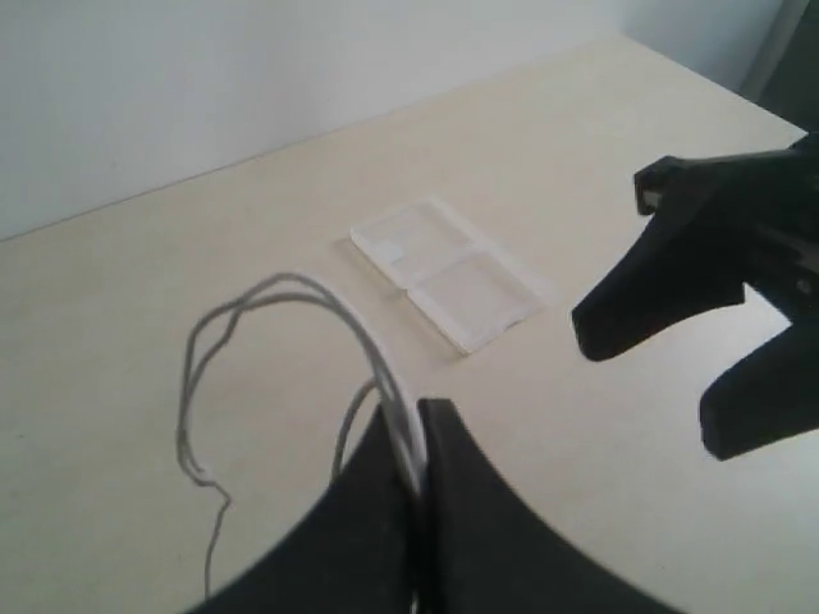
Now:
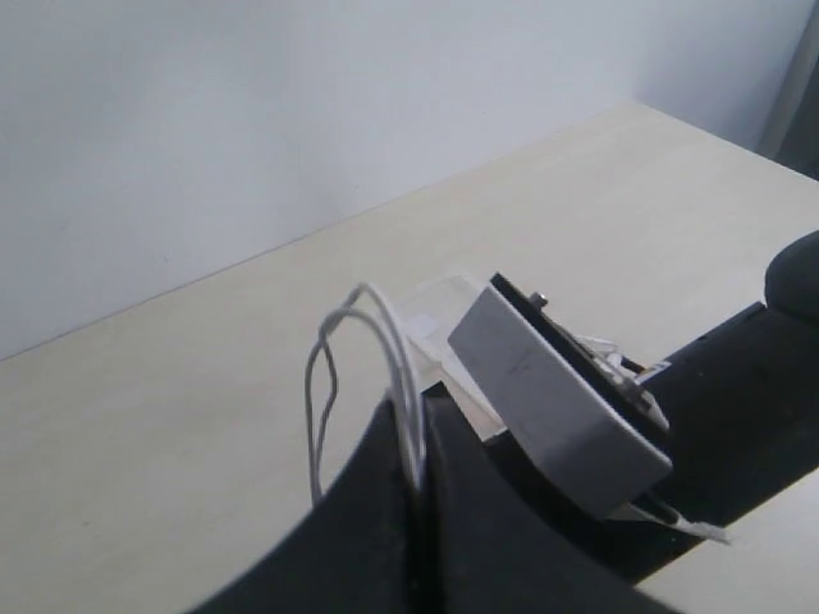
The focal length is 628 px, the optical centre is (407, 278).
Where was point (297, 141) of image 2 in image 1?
[262, 44]
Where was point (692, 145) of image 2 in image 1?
[676, 83]
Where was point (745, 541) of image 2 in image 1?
[700, 477]
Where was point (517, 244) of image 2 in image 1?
[492, 174]
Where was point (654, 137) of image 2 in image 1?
[638, 72]
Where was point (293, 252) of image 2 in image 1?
[255, 169]
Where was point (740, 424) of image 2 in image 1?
moved
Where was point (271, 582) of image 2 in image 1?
on the gripper
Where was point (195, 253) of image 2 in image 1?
[147, 162]
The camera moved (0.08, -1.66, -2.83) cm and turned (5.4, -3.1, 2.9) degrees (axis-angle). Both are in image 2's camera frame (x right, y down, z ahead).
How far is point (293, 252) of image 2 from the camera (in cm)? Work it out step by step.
In image 1: (255, 169)
Lens distortion: small
With the camera's turn undone = (255, 169) rotated by (-5.4, 3.1, -2.9) degrees = (288, 237)
Shift in y = 237 - 252 = -15 px
Pixels from centre = 237 - 278 = -41 px
Depth = (focal length · move down - pixels from centre · move ahead) / shift = (628 · (-1.66) - (-41) · (-2.83)) / (-15) = (-1042.48 - 116.03) / (-15) = -1158.51 / (-15) = 77.2 cm
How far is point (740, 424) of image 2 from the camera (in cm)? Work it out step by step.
In image 1: it moved, so can't triangulate
Depth by eye ≈ 22.4 cm
